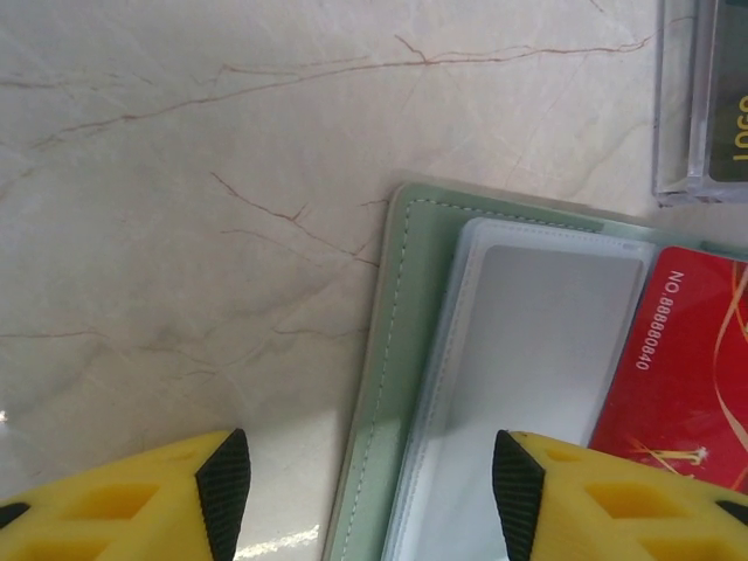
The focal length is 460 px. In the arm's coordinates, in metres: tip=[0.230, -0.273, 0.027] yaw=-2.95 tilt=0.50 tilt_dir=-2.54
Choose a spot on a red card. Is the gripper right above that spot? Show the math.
Red card: pixel (690, 362)
Where the gripper would land: (352, 432)
Error right in the image ~ 0.083 m
Error up in the image ~ 0.008 m
Image right, in the arm's axes = (cos(yaw), sin(yaw)) = (cos(-2.95), sin(-2.95)) = (-0.982, -0.190)
Image up, in the arm's axes = (-sin(yaw), cos(yaw)) = (0.190, -0.982)
Move = error right * image right + error up * image up = 0.083 * (-0.982, -0.190) + 0.008 * (0.190, -0.982) = (-0.080, -0.024) m
Target = tip + move = (0.230, -0.273) + (-0.080, -0.024) = (0.150, -0.297) m
Distance to move = sqrt((-0.080)**2 + (-0.024)**2) = 0.084 m
Lined up (within 0.02 m)? 0.084 >= 0.02, so no
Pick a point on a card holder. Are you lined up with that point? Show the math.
Card holder: pixel (403, 351)
Where the gripper would land: (352, 432)
Error right in the image ~ 0.012 m
Error up in the image ~ 0.017 m
Image right, in the arm's axes = (cos(yaw), sin(yaw)) = (cos(-2.95), sin(-2.95)) = (-0.982, -0.190)
Image up, in the arm's axes = (-sin(yaw), cos(yaw)) = (0.190, -0.982)
Move = error right * image right + error up * image up = 0.012 * (-0.982, -0.190) + 0.017 * (0.190, -0.982) = (-0.009, -0.019) m
Target = tip + move = (0.230, -0.273) + (-0.009, -0.019) = (0.221, -0.292) m
Distance to move = sqrt((-0.009)**2 + (-0.019)**2) = 0.021 m
Lined up (within 0.02 m)? 0.021 >= 0.02, so no
